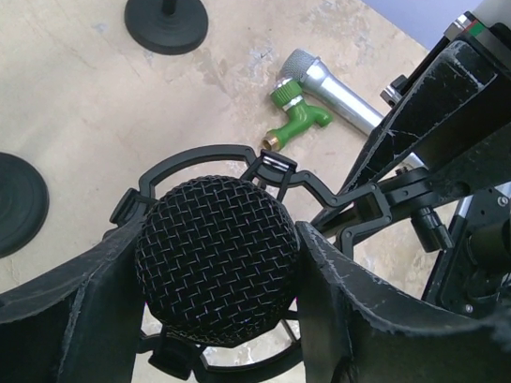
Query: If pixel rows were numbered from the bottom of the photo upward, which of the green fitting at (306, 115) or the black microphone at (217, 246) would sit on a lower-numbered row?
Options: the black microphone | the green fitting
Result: the black microphone
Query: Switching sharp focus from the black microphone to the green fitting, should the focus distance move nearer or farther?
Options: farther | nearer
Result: farther
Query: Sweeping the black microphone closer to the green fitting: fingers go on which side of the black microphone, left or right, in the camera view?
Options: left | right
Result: left
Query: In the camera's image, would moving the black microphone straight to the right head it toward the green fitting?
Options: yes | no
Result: yes
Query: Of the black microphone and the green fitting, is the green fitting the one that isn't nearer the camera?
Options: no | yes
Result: yes
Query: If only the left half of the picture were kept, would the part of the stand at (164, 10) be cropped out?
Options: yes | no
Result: no
